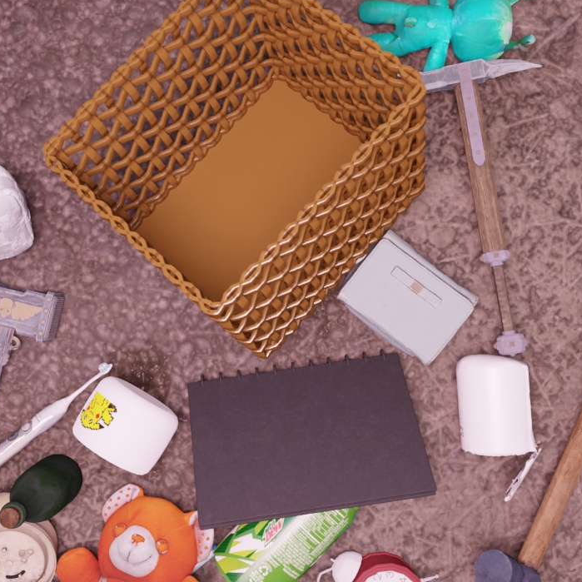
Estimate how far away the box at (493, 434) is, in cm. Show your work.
Edges: (487, 354), (507, 501)
Real size ≈ 15.6 cm
Size in pixels = √((507 - 487)² + (501 - 354)²) = 148 px
Focal length ≈ 760 px
Depth = focal length · real size / size in pixels = 760 · 15.6 / 148 = 80.1 cm
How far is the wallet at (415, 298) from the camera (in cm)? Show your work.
Edges: (358, 263), (453, 337)
Real size ≈ 13.0 cm
Size in pixels = √((453 - 358)² + (337 - 263)²) = 120 px
Depth = focal length · real size / size in pixels = 760 · 13.0 / 120 = 82.3 cm
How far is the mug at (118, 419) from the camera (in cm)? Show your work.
Edges: (86, 402), (164, 451)
Real size ≈ 9.6 cm
Size in pixels = √((164 - 86)² + (451 - 402)²) = 92 px
Depth = focal length · real size / size in pixels = 760 · 9.6 / 92 = 79.3 cm
